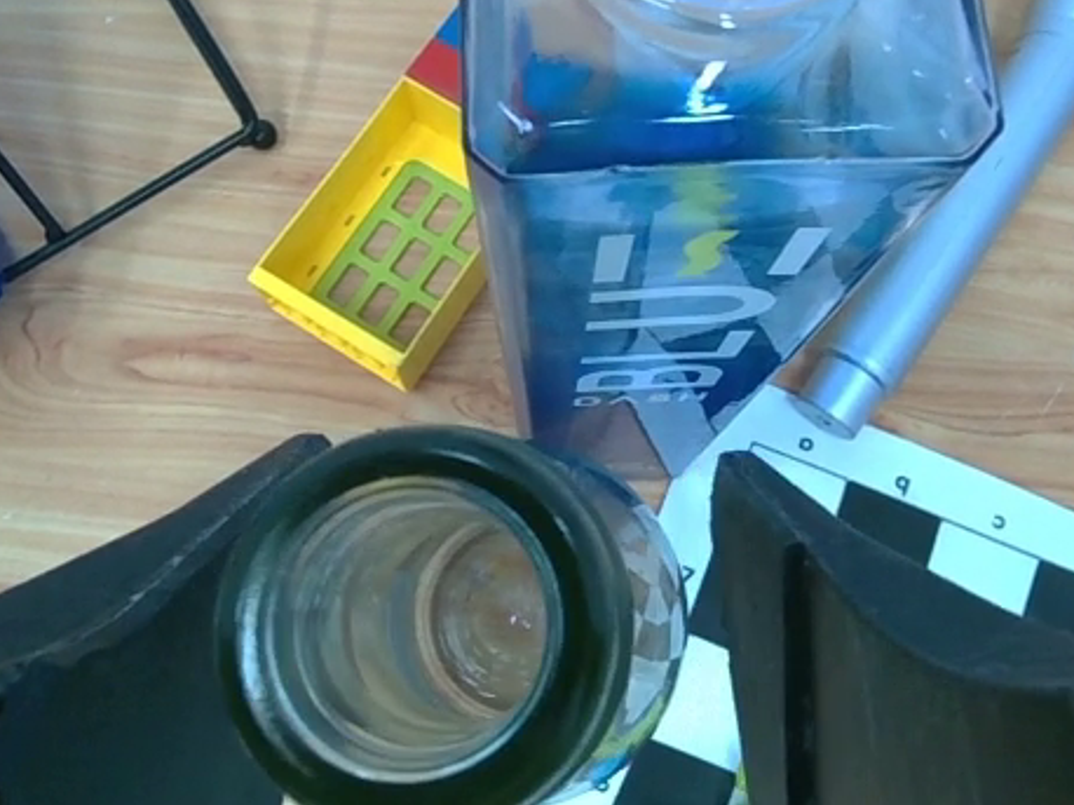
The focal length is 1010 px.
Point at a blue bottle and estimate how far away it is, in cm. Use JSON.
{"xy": [732, 88], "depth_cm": 10.6}
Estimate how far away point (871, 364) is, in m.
0.353
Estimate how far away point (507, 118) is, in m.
0.109
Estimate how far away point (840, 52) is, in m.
0.105
